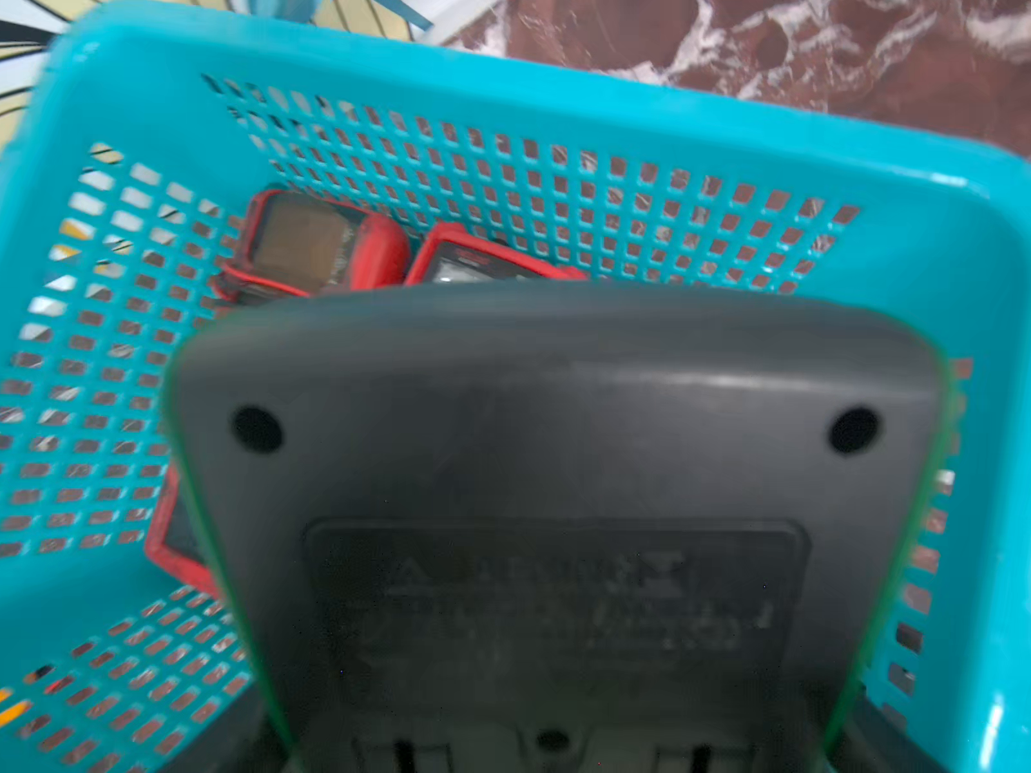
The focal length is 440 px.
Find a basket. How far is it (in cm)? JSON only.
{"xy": [631, 181], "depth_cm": 15.9}
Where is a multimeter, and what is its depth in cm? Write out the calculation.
Location: (314, 243)
Edges: (235, 250), (401, 228)
Size in the image = √((401 - 235)² + (250 - 228)²) = 167 px
Real size ≈ 8.6 cm
Distance from the camera = focal length × real size / size in the image = 440 × 8.6 / 167 = 22.7 cm
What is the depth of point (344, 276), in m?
0.20
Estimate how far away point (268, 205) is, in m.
0.22
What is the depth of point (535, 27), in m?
0.26
